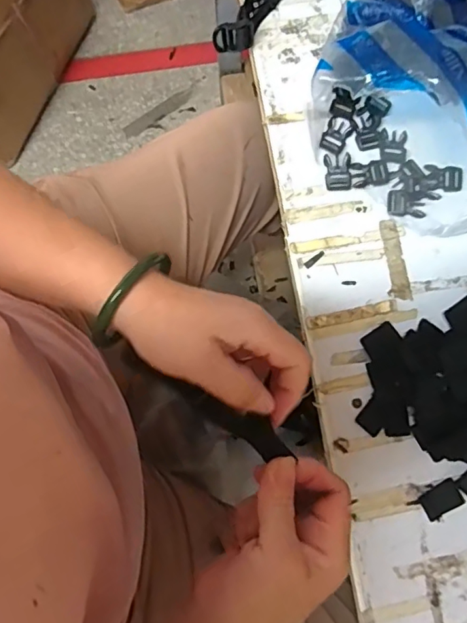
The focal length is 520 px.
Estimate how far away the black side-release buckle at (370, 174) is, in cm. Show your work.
Opposite edges: (351, 177), (389, 171)
Physical span: about 3.3 cm
Apparent span = sqrt((389 - 351)^2 + (177 - 171)^2) = 38 px
Depth = focal length * physical span / apparent span = 520 * 3.3 / 38 = 45.2 cm
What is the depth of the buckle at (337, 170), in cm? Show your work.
Opposite edges: (337, 156), (337, 191)
Physical span: about 3.0 cm
Apparent span = 191 - 156 = 35 px
Depth = focal length * physical span / apparent span = 520 * 3.0 / 35 = 44.6 cm
